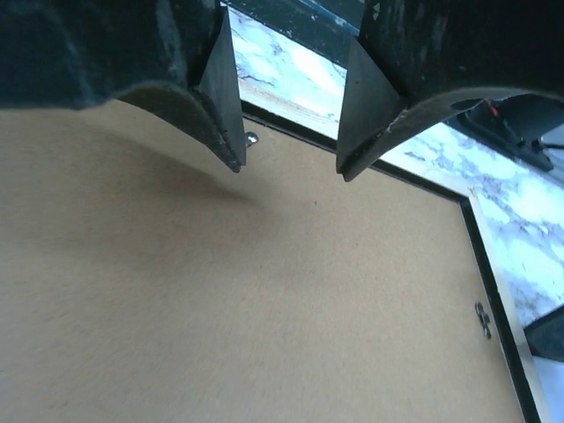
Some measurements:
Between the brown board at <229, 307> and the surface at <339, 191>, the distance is 99 millimeters.
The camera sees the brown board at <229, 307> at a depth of 138 millimeters.
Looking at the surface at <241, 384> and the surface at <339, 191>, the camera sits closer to the surface at <241, 384>.
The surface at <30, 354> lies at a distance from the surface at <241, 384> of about 69 millimeters.
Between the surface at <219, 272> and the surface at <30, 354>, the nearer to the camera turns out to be the surface at <30, 354>.
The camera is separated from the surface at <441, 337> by 195 millimeters.
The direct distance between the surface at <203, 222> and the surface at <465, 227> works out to 210 millimeters.
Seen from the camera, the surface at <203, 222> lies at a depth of 148 millimeters.
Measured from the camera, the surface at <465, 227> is 263 millimeters away.
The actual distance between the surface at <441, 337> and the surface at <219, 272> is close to 136 millimeters.
